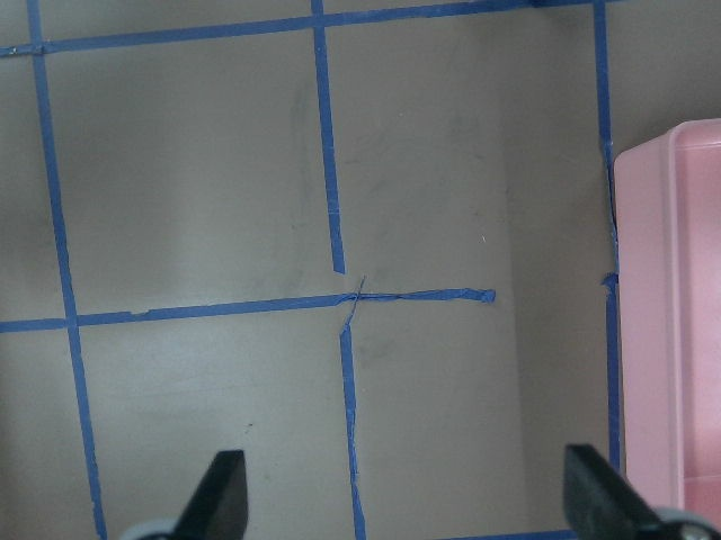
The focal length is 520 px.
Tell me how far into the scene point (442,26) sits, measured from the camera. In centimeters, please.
43.9
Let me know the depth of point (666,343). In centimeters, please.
37.8
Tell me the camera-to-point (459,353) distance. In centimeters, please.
46.9
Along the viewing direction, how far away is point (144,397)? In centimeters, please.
47.8
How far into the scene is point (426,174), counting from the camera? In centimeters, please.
45.2
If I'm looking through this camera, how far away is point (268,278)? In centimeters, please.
46.4
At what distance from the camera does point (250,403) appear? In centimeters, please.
47.7
